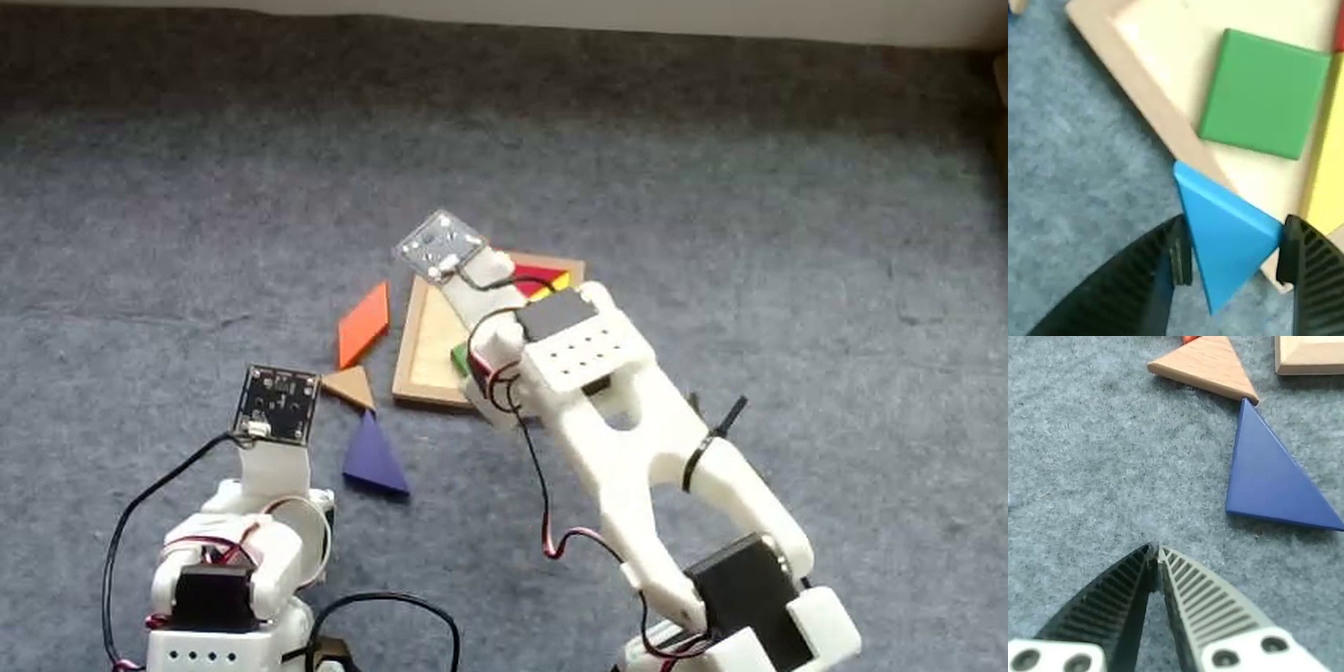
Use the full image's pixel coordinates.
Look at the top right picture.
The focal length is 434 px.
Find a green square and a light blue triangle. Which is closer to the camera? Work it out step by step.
Green square: at (1264, 94), depth ≈ 13.8 cm
Light blue triangle: at (1230, 236), depth ≈ 11.2 cm
Depths: 11.2 < 13.8
Answer: light blue triangle
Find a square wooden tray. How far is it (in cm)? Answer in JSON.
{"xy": [1130, 63], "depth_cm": 13.6}
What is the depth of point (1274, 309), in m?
0.167
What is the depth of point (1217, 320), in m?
0.166
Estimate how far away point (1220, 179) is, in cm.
14.6
